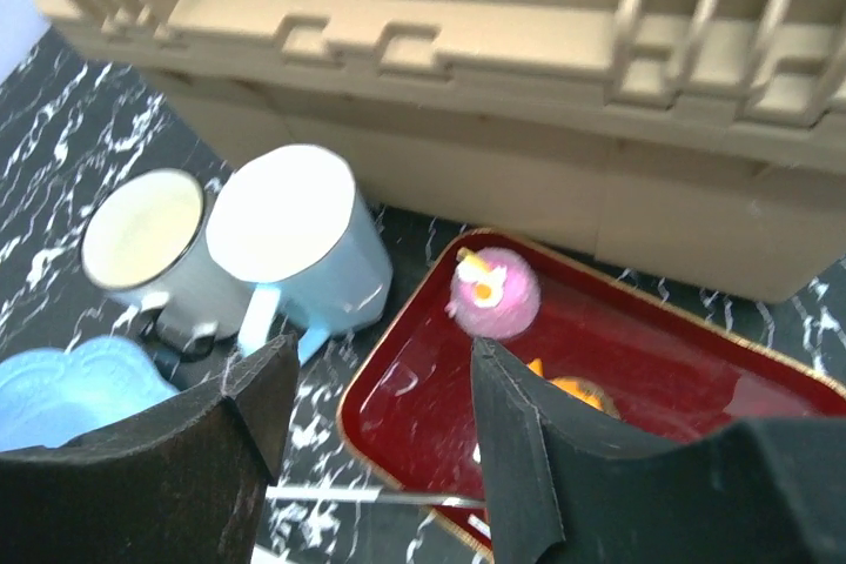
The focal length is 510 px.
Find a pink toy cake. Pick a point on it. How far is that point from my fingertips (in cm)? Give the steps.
Where the fingertips would meet: pixel (380, 347), depth ≈ 14.9 cm
Pink toy cake: pixel (495, 304), depth ≈ 29.9 cm
Forward = object depth - fingertip depth = 29.9 - 14.9 = 15.0 cm
Right of the fingertips ≈ 5.9 cm
Down from the fingertips ≈ -0.7 cm
Distance = √(forward² + right² + down²) = √(15.0² + 5.9² + (-0.7)²) = 16.1 cm
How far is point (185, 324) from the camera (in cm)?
33.1
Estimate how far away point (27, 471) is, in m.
0.043
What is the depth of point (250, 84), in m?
0.286
